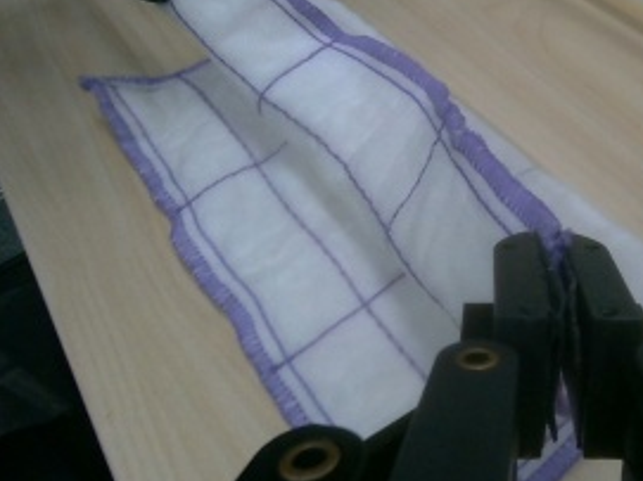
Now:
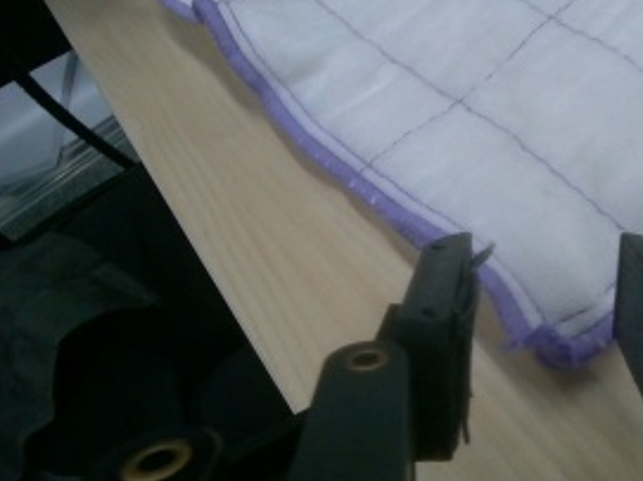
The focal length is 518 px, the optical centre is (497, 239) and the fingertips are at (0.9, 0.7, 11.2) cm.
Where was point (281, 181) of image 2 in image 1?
[194, 362]
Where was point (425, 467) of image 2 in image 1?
out of view
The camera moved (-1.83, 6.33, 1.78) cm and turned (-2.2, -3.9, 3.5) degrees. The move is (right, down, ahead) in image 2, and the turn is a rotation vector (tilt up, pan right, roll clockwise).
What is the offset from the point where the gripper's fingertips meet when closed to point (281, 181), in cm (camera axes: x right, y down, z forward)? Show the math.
Same point in image 1: (194, 362)
Lens distortion: small
With the camera's turn undone = (194, 362) rotated by (2.2, 3.9, -3.5) degrees = (249, 354)
Disparity in y = 354 - 181 = 173 px
Pixels from centre = 354 - 239 = 115 px
Depth = (focal length * move down - pixels from centre * move ahead) / disparity = (518 * 6.33 - 115 * 1.78) / 173 = (3278.94 - 204.7) / 173 = 3074.24 / 173 = 17.8 cm
Right of the camera = (x - centre x) * depth / focal length = (281 - 497) * 17.8 / 518 = -7.4 cm
Down from the camera = (y - centre y) * depth / focal length = (181 - 239) * 17.8 / 518 = -2.0 cm
Offset = (right, down, depth) - fingertips = (-7.4, -2.0, 17.8) - (0.9, 0.7, 11.2) = (-8.3, -2.7, 6.6) cm
Between the fingers? no
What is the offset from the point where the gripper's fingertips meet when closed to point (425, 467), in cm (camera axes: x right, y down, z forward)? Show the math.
Same point in image 1: out of view, so can't triangulate
Depth by eye: about 12.5 cm
Right of the camera = (x - centre x) * depth / focal length = (425 - 497) * 12.5 / 518 = -1.7 cm
Down from the camera = (y - centre y) * depth / focal length = (467 - 239) * 12.5 / 518 = 5.5 cm
Offset = (right, down, depth) - fingertips = (-1.7, 5.5, 12.5) - (0.9, 0.7, 11.2) = (-2.6, 4.8, 1.3) cm
Between the fingers? no
